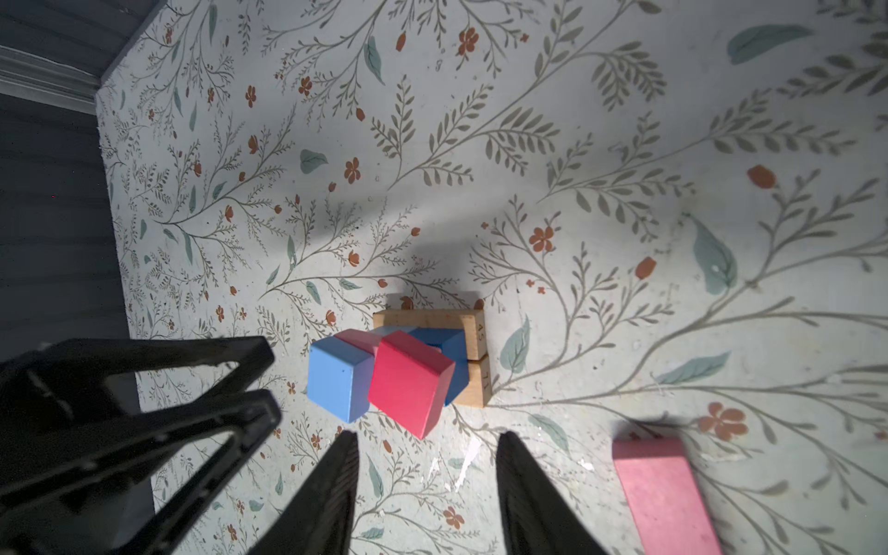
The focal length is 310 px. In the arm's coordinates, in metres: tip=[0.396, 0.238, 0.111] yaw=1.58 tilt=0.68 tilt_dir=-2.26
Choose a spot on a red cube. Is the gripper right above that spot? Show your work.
Red cube: pixel (408, 379)
Going straight down, the gripper lands at: (515, 356)
Error right in the image ≈ -0.022 m
Error up in the image ≈ 0.007 m (measured parallel to the ground, though from here the point appears below the landing spot)
Image right, in the arm's axes = (cos(yaw), sin(yaw)) = (cos(1.58), sin(1.58)) = (-0.009, 1.000)
Image up, in the arm's axes = (-sin(yaw), cos(yaw)) = (-1.000, -0.009)
Move = error right × image right + error up × image up = -0.022 × (-0.009, 1.000) + 0.007 × (-1.000, -0.009) = (-0.007, -0.022) m
New position = tip + move = (0.396, 0.238) + (-0.007, -0.022) = (0.389, 0.216) m
Distance to move = √((-0.007)² + (-0.022)²) = 0.023 m
Lined up (within 0.02 m)? 0.023 ≥ 0.02, so no
